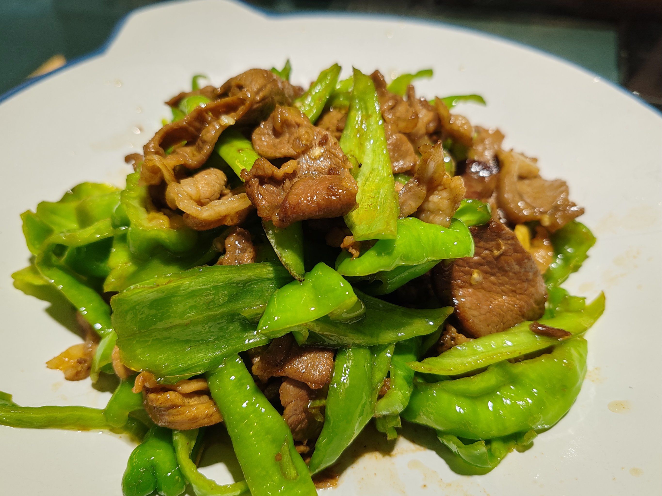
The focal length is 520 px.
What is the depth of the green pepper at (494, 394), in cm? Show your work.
Edge pixels: (403, 418), (586, 366)
Actual span ≈ 5.7 cm
Span in pixels = sqrt((586 - 403)^2 + (418 - 366)^2) = 190 px
Distance = focal length * actual span / span in pixels = 520 * 5.7 / 190 = 15.6 cm
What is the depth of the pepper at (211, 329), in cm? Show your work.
Edge pixels: (113, 327), (290, 278)
Actual span ≈ 5.5 cm
Span in pixels = sqrt((290 - 113)^2 + (327 - 278)^2) = 184 px
Distance = focal length * actual span / span in pixels = 520 * 5.5 / 184 = 15.5 cm
